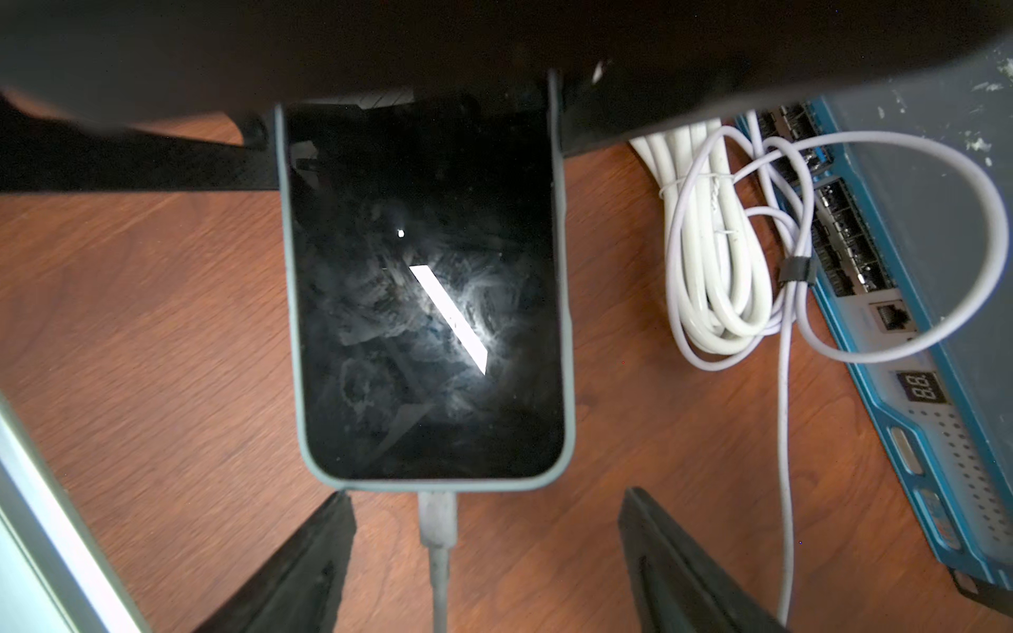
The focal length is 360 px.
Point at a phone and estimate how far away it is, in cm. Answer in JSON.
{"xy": [428, 286], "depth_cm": 9.3}
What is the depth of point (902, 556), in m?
0.197
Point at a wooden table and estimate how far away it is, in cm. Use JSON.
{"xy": [138, 328], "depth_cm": 15.7}
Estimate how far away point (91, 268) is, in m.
0.158
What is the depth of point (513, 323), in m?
0.092
